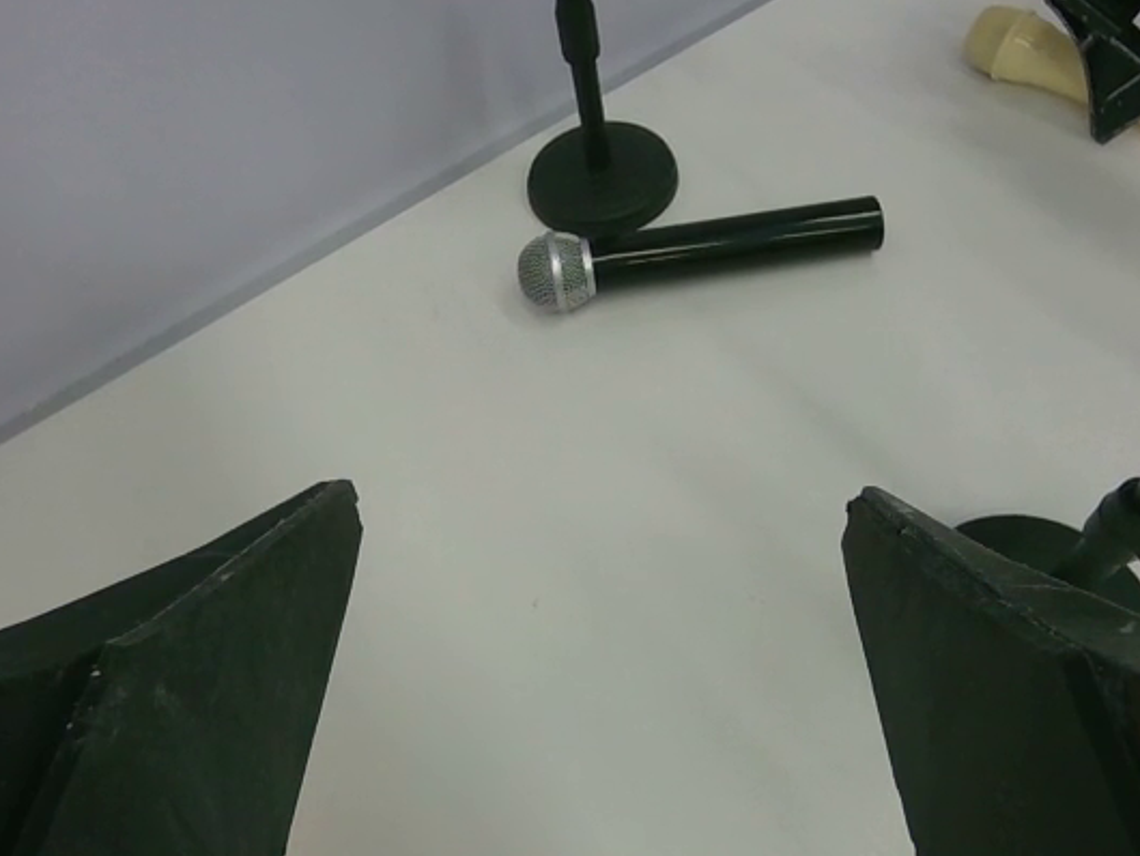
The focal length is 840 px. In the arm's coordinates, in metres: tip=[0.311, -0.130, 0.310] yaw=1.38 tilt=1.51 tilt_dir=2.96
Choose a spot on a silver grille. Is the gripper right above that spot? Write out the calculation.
Silver grille: pixel (558, 261)
Where the gripper would land: (695, 823)
Offset right in the picture ≈ -0.061 m
Offset up in the picture ≈ 0.304 m
Picture right, in the arm's axes = (cos(yaw), sin(yaw)) = (cos(1.38), sin(1.38)) = (0.190, 0.982)
Picture up, in the arm's axes = (-sin(yaw), cos(yaw)) = (-0.982, 0.190)
Move = offset right × picture right + offset up × picture up = -0.061 × (0.190, 0.982) + 0.304 × (-0.982, 0.190) = (-0.310, -0.002) m
Target = tip + move = (0.311, -0.130) + (-0.310, -0.002) = (0.001, -0.132) m
Length of the move = √((-0.310)² + (-0.002)²) = 0.310 m
Lined up (within 0.02 m)? 0.310 ≥ 0.02, so no
